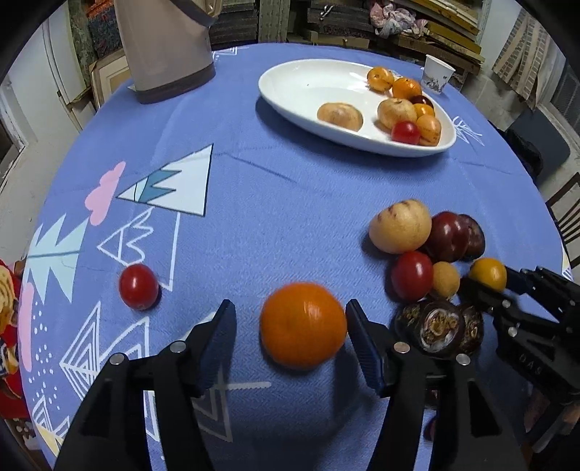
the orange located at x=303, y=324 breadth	4.4 cm
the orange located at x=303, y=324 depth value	9.7 cm
